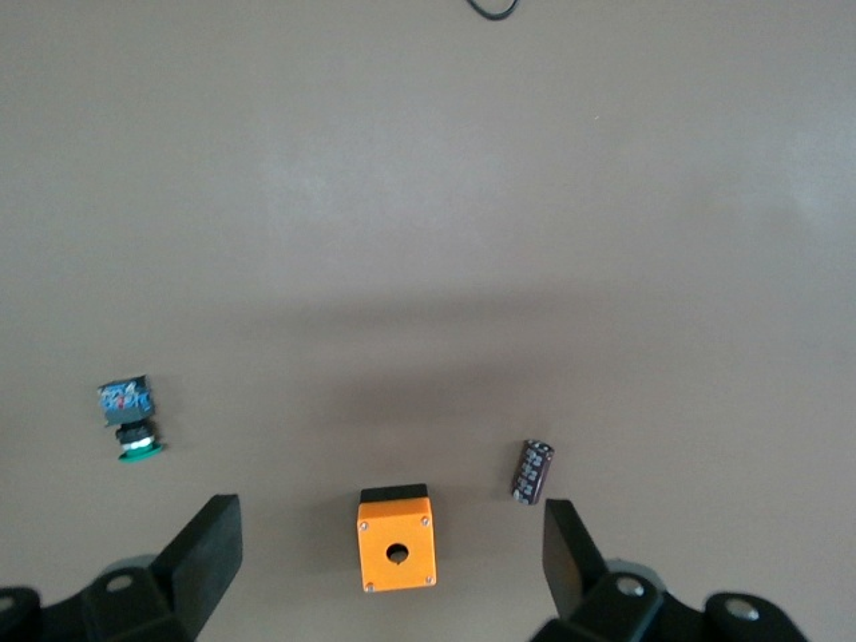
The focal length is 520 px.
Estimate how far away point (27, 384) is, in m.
0.51
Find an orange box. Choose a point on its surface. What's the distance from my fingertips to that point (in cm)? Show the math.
Where the fingertips would meet: pixel (397, 511), depth ~ 16.4 cm
Orange box: pixel (393, 515), depth ~ 49.7 cm
Ahead = object depth - fingertip depth = 49.7 - 16.4 = 33.3 cm
Right of the fingertips ~ -2.5 cm
Down from the fingertips ~ 12.6 cm
Total distance = sqrt(ahead**2 + right**2 + down**2) = sqrt(33.3**2 + (-2.5)**2 + 12.6**2) = 35.7 cm
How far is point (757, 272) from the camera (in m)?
0.55
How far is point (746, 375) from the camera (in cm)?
56.7
